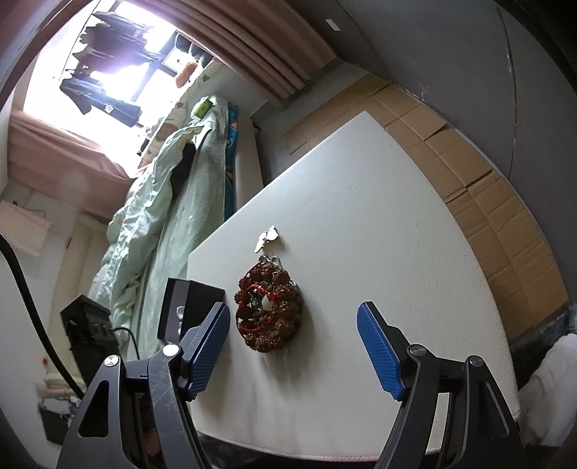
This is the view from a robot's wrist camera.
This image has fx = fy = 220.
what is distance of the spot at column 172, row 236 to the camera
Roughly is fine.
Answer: about 60 centimetres
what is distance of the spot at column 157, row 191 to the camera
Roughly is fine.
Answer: about 74 centimetres
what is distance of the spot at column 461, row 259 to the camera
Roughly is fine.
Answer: about 13 centimetres
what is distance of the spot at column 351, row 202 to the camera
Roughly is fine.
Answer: about 22 centimetres
